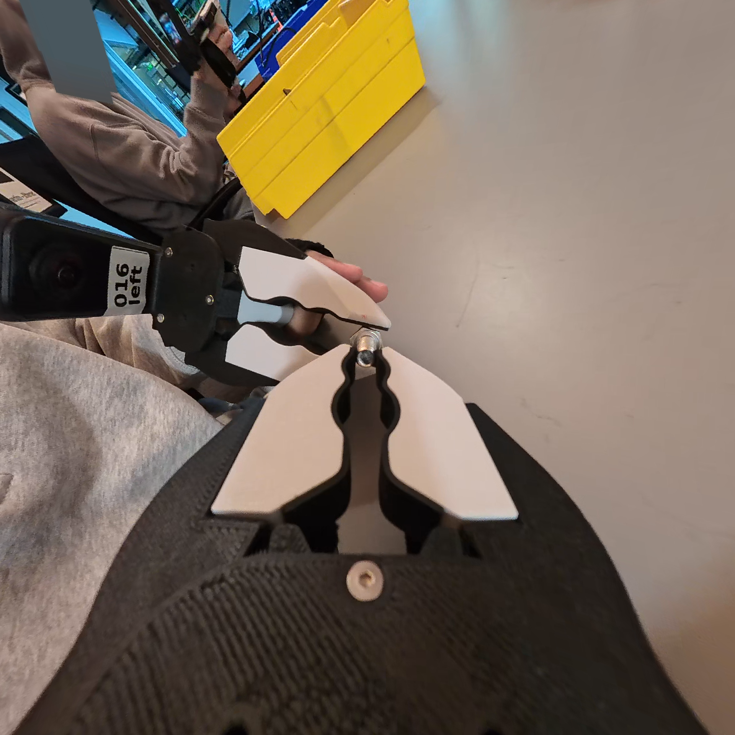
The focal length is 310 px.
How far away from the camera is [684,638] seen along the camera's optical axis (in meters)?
0.10

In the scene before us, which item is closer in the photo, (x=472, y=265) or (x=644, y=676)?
(x=644, y=676)

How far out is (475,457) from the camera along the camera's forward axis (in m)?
0.08

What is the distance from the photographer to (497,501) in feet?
0.22

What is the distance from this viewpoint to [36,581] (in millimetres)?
160

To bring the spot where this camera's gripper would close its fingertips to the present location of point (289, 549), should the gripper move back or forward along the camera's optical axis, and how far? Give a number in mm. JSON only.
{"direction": "back", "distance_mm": 88}

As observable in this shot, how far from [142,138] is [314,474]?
107.7 centimetres

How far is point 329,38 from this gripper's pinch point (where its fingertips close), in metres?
0.63

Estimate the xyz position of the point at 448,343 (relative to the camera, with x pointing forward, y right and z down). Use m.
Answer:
(0.207, 0.054, -0.016)

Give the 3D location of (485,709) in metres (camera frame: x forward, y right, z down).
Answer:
(0.039, 0.015, 0.043)

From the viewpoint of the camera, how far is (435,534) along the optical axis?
60mm

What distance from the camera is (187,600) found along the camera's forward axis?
0.05 meters

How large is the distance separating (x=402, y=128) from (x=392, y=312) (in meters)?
0.31

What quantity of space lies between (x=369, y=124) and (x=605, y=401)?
460mm

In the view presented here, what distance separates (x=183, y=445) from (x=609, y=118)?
400mm

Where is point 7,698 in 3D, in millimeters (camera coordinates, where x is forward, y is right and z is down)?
(128, -149, 137)

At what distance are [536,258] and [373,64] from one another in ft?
1.19

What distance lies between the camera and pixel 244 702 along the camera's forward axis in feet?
0.13

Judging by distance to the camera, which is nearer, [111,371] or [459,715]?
[459,715]

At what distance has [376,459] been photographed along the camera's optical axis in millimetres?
193

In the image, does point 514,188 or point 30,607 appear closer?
point 30,607

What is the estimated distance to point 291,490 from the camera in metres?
0.07

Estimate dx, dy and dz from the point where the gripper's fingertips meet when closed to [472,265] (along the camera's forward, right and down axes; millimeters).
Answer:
(82, 78, -68)

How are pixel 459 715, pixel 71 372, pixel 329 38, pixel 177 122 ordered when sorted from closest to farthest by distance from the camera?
pixel 459 715 < pixel 71 372 < pixel 329 38 < pixel 177 122

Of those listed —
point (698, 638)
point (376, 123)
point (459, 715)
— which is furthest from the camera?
point (376, 123)

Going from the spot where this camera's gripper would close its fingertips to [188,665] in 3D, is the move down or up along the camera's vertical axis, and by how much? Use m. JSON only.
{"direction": "down", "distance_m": 0.047}

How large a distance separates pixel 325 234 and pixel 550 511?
0.37 meters
